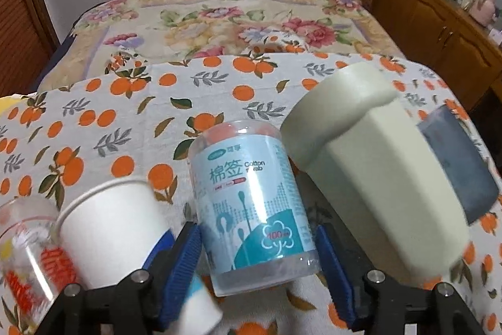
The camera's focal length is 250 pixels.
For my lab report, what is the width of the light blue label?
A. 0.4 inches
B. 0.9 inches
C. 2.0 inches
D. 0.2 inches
C. 2.0 inches
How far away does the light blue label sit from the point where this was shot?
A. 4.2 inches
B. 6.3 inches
A. 4.2 inches
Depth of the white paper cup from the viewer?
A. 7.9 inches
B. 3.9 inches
B. 3.9 inches
